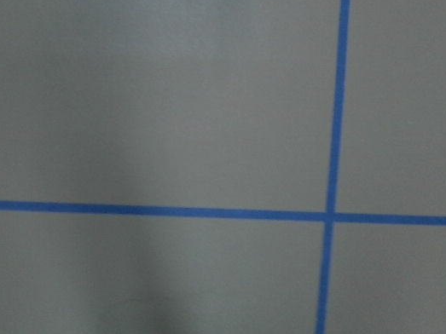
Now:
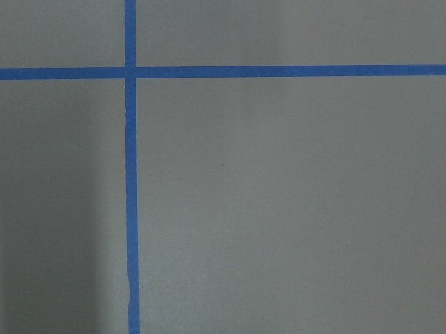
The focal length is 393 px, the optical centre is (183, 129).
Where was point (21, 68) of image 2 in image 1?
[240, 209]
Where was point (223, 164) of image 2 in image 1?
[402, 299]
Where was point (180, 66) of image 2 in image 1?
[373, 214]
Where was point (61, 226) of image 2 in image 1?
out of view
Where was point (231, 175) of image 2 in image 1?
[409, 308]
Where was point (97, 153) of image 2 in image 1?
[298, 285]
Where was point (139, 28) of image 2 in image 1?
[340, 179]
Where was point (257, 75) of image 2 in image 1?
[437, 224]
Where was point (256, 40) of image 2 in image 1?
[438, 194]
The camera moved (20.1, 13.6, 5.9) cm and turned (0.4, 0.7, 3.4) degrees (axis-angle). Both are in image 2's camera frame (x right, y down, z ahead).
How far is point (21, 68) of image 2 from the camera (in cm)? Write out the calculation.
In image 1: (240, 209)
Lens distortion: small
Corrected for the turn = (240, 209) rotated by (-0.4, -0.7, -3.4) degrees = (240, 208)
Shift in x = 240 − 21 = 219 px
Pixels from centre = 240 − 183 = 57 px
Depth = (focal length × move right − pixels from centre × move ahead) / shift = (393 × 20.1 − 57 × 5.9) / 219 = (7899.3 − 336.3) / 219 = 7563 / 219 = 34.5 cm
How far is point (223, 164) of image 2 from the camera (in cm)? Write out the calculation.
In image 1: (402, 299)
Lens distortion: small
Corrected for the turn = (402, 299) rotated by (-0.4, -0.7, -3.4) degrees = (406, 288)
Shift in x = 406 − 223 = 183 px
Pixels from centre = 406 − 183 = 223 px
Depth = (focal length × move right − pixels from centre × move ahead) / shift = (393 × 20.1 − 223 × 5.9) / 183 = (7899.3 − 1315.7) / 183 = 6583.6 / 183 = 36.0 cm
